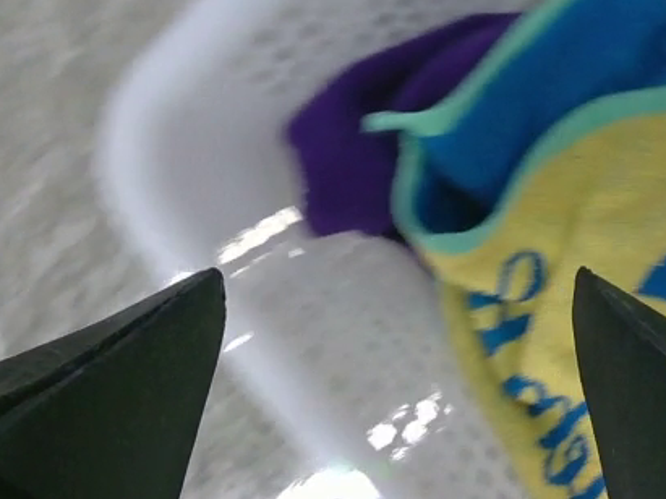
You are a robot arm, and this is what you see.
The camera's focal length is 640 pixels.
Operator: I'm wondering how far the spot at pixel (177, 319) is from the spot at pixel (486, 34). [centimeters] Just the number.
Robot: 15.8
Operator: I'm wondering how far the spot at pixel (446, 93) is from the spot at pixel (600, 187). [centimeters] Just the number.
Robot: 6.4
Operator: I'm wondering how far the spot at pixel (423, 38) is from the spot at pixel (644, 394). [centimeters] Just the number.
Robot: 17.3
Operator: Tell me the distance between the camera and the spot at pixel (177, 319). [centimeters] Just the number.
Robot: 12.7
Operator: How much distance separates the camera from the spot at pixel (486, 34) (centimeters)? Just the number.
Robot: 22.3
